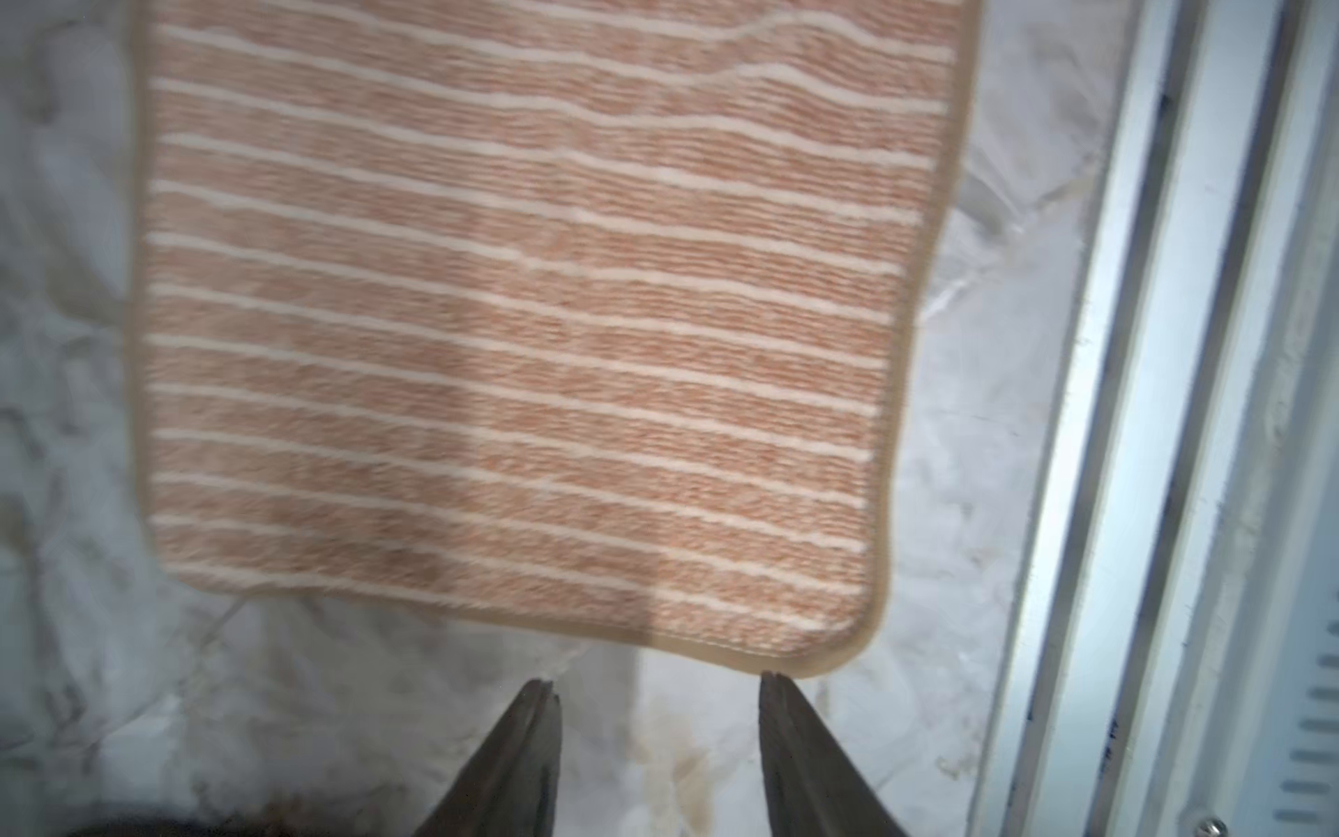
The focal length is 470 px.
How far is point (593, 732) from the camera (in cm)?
16.0
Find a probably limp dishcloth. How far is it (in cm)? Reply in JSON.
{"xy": [537, 248], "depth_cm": 14.2}
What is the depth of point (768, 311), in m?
0.145
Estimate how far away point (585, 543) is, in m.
0.152
